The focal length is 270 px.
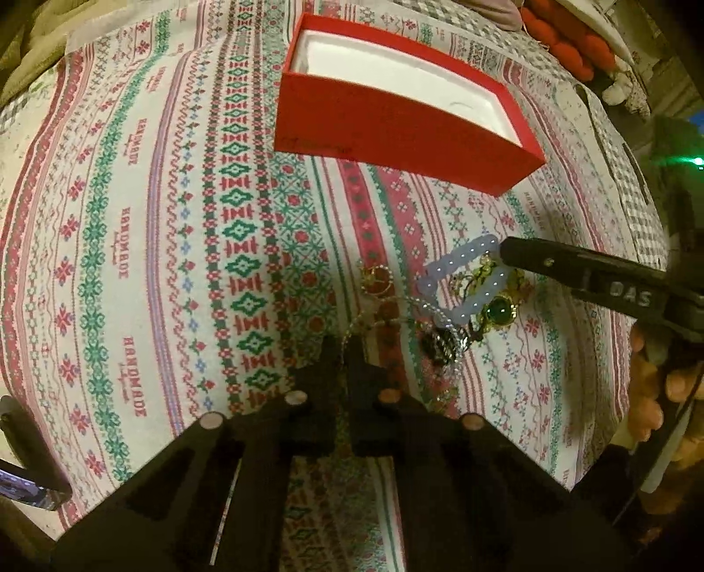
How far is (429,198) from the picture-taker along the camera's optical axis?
16.5 cm

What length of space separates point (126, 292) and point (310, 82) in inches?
5.33

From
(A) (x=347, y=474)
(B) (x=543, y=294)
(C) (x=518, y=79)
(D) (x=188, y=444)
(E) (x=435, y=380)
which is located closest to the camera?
(D) (x=188, y=444)

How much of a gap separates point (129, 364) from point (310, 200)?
0.130m

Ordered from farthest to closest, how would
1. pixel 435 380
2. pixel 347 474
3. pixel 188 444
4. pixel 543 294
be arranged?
1. pixel 543 294
2. pixel 435 380
3. pixel 347 474
4. pixel 188 444

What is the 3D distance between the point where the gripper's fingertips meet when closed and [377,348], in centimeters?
1.9

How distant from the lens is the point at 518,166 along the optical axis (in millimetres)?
148

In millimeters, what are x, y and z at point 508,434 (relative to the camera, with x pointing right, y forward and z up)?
(113, 133, -105)

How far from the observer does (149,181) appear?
118mm

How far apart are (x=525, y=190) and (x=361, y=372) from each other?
230 millimetres

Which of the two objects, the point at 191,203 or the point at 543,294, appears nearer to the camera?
the point at 191,203

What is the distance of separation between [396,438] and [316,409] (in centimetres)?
2.6

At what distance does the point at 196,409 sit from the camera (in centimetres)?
10.3

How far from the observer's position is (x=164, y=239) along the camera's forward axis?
0.380 feet

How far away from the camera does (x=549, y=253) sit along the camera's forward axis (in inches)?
4.64

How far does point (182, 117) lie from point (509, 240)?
22.4cm

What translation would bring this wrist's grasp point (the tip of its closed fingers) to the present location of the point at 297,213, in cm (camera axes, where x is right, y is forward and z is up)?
(-2.2, 0.7, 6.8)

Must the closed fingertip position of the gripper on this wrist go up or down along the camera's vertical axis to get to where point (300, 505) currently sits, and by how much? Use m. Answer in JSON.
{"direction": "down", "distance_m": 0.075}

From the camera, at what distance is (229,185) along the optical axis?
128mm

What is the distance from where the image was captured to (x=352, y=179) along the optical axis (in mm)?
153

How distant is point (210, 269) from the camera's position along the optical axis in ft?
0.388

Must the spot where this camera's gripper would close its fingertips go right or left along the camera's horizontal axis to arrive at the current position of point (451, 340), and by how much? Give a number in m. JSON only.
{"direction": "right", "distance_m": 0.063}

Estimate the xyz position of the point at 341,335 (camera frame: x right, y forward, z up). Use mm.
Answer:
(0, 129, -28)

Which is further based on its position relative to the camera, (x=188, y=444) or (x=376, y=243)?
(x=376, y=243)

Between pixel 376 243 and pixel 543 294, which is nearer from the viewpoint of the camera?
pixel 376 243

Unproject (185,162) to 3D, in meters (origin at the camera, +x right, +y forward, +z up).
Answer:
(-0.088, 0.125, 0.065)

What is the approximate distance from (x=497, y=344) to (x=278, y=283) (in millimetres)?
142
